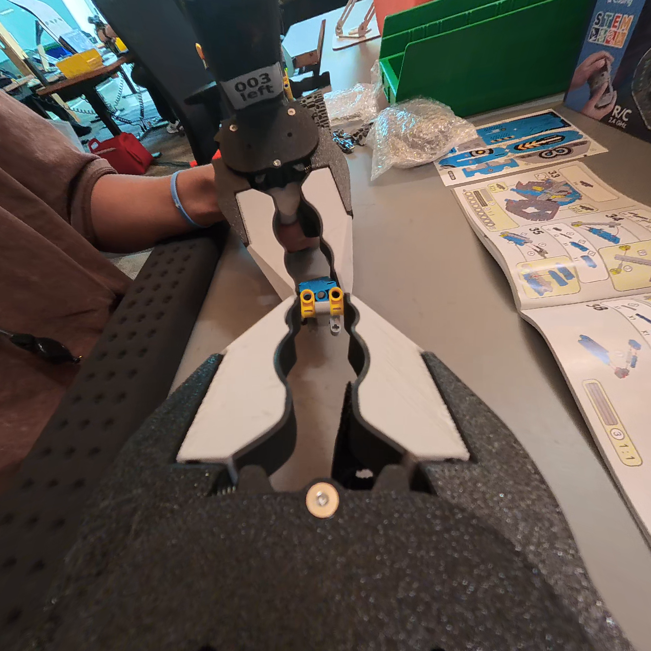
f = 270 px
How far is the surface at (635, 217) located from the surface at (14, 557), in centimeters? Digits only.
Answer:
51.1
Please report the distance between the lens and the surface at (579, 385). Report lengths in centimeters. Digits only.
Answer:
16.8
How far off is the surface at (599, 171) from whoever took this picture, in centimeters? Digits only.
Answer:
28.3
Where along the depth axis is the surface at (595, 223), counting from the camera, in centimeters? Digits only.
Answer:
22.9
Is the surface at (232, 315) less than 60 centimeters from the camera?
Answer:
yes
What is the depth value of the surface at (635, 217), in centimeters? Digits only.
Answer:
22.4
